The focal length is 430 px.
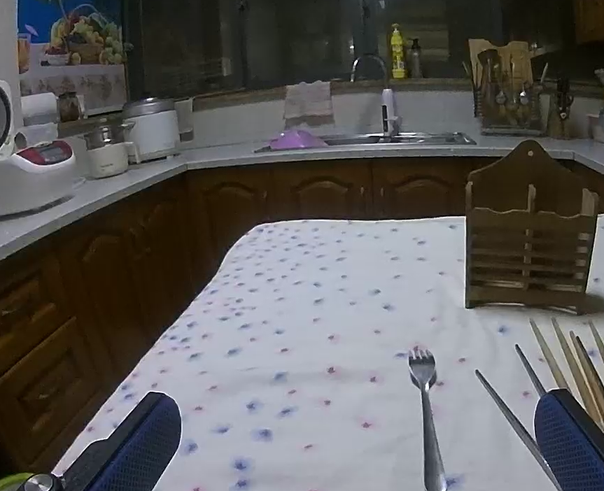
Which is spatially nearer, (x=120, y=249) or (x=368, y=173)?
(x=120, y=249)

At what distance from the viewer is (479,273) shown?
1.455 ft

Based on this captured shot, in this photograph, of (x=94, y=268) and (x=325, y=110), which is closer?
(x=94, y=268)

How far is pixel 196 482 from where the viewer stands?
26.3cm

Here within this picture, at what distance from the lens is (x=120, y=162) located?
154.5cm

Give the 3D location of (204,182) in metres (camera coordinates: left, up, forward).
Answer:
(0.376, 0.242, 1.613)

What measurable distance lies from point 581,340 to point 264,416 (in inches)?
12.43

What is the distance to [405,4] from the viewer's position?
6.050 feet

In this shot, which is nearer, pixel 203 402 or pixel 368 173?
pixel 203 402

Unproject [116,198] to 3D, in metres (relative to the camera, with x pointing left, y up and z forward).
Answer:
(0.564, 0.145, 1.221)

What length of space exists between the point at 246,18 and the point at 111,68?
0.79 m

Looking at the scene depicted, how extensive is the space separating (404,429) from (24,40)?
80.44 inches

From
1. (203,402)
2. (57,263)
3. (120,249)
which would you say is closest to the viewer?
(203,402)

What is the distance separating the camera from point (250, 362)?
0.40 metres

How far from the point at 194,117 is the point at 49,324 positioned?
1450 millimetres

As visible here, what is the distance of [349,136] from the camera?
1907 mm

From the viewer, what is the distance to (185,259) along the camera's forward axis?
1636 millimetres

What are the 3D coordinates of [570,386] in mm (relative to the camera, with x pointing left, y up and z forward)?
(-226, -119, 300)

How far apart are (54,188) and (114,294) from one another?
1.194 ft

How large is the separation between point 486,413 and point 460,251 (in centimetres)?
34.9

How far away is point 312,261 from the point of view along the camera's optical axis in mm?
630

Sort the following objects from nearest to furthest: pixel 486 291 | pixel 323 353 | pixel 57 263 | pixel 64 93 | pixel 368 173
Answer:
pixel 323 353
pixel 486 291
pixel 57 263
pixel 368 173
pixel 64 93

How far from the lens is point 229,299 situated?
1.776 feet
